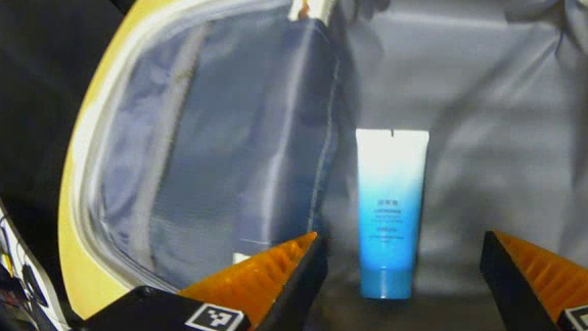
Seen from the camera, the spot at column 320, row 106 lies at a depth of 0.19 metres.
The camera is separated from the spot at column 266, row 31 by 0.23 metres.
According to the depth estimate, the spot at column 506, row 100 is 0.19 metres from the camera.
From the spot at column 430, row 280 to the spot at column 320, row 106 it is 0.14 metres.
